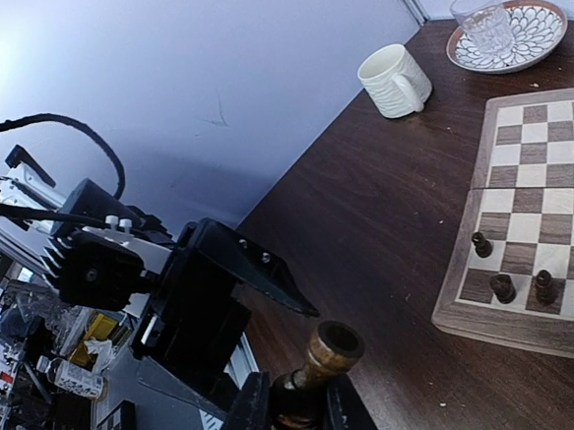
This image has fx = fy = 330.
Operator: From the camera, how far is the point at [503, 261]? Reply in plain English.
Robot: From the viewpoint of this photo, the point at [503, 261] is 0.244 metres away.
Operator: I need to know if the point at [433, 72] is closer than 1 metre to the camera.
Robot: Yes.
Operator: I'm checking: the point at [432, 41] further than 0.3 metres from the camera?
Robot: Yes.
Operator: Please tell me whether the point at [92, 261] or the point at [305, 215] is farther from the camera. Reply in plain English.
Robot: Checking the point at [92, 261] against the point at [305, 215], the farther from the camera turns out to be the point at [305, 215].
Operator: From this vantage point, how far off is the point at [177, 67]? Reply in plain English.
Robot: The distance between the camera and the point at [177, 67] comes out to 0.566 metres.
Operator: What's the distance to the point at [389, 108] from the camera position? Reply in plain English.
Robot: In this image, the depth of the point at [389, 108] is roughly 0.494 metres.
